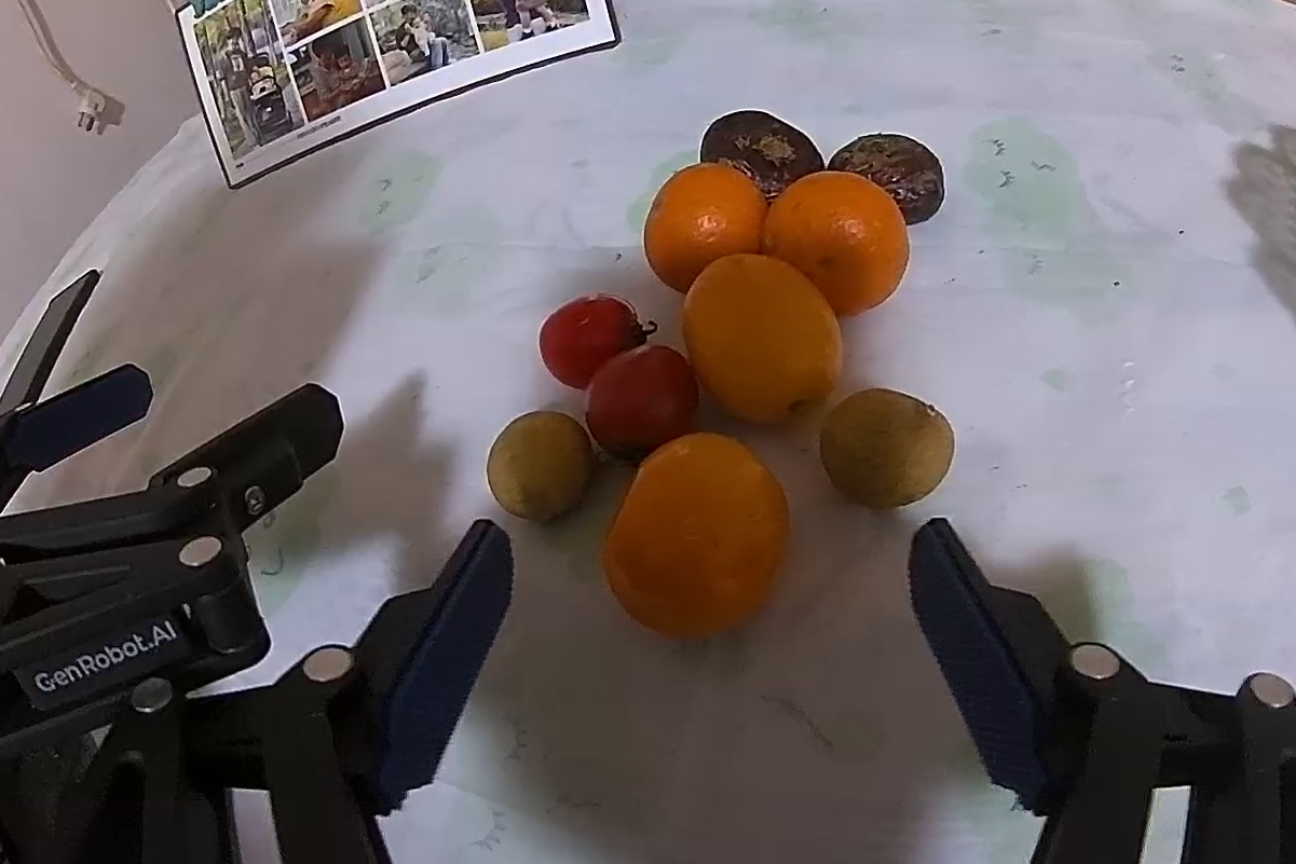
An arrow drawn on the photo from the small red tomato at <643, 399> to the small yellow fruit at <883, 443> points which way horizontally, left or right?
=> Right.
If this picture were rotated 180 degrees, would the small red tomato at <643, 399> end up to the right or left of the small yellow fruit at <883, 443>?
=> Right.
